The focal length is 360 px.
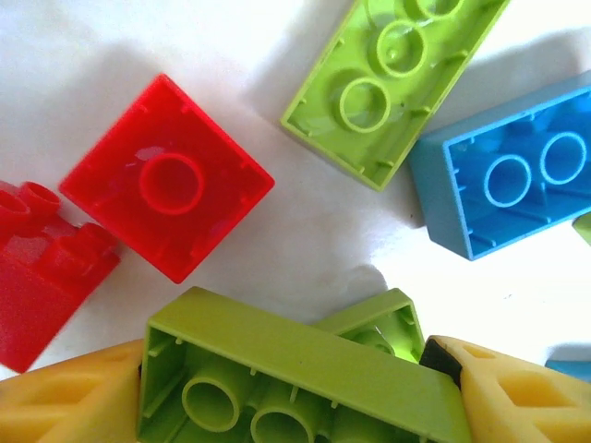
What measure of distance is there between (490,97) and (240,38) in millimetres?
75

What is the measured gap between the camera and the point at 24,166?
0.299 feet

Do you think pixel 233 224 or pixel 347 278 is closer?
pixel 233 224

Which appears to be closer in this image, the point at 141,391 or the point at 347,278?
the point at 141,391

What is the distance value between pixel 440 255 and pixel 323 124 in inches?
2.31

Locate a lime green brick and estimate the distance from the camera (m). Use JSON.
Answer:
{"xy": [295, 369], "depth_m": 0.068}

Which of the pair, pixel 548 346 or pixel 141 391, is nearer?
pixel 141 391

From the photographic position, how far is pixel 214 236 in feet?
0.261

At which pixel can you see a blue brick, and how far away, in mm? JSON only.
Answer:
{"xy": [508, 180], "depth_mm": 93}

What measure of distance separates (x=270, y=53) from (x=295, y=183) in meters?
0.035

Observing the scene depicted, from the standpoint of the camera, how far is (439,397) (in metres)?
0.070

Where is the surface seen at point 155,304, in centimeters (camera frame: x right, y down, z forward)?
(-3.9, 2.3, 10.5)

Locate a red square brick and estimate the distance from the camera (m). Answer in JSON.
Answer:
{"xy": [166, 189], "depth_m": 0.078}

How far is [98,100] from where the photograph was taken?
91 millimetres

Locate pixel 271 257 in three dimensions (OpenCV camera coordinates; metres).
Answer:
(-0.005, 0.010, 0.108)

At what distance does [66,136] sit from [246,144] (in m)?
0.046

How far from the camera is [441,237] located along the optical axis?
101 millimetres

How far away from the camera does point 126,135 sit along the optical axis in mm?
73

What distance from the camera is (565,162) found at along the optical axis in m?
0.093

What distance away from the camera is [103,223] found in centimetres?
7.5
